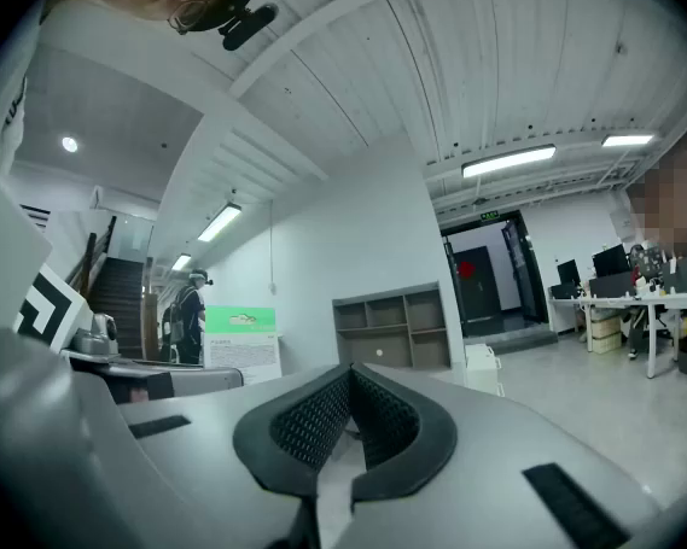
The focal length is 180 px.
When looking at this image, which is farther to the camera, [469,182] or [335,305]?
[469,182]

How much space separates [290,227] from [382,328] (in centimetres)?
155.4

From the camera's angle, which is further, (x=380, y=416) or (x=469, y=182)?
(x=469, y=182)

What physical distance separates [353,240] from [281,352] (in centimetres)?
148.4

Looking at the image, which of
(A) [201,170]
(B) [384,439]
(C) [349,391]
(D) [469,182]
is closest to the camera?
(B) [384,439]

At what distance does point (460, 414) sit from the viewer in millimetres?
52

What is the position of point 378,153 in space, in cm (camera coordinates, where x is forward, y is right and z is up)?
(160.7, 33.8, 121.5)

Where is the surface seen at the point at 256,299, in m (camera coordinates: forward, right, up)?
(2.329, -1.166, -0.340)

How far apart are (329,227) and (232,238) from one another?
84.57 inches

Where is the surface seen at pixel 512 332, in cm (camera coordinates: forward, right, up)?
(247.8, 306.4, -108.2)

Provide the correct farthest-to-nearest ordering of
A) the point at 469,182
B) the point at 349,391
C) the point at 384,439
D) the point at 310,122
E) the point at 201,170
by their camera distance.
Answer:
the point at 469,182, the point at 201,170, the point at 310,122, the point at 349,391, the point at 384,439

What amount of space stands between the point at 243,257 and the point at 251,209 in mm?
745

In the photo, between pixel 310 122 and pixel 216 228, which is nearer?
pixel 310 122

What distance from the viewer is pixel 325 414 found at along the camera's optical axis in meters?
0.082

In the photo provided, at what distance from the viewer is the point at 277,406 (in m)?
0.065

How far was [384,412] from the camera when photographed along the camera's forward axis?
0.076 metres

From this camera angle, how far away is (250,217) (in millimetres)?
2680

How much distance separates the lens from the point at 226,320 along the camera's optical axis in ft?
0.477

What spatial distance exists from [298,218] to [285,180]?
21.76 inches

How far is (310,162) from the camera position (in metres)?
1.619

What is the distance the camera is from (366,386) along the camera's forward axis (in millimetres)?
93

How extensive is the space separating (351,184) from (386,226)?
2.061 feet

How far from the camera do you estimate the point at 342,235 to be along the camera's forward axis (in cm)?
171.0
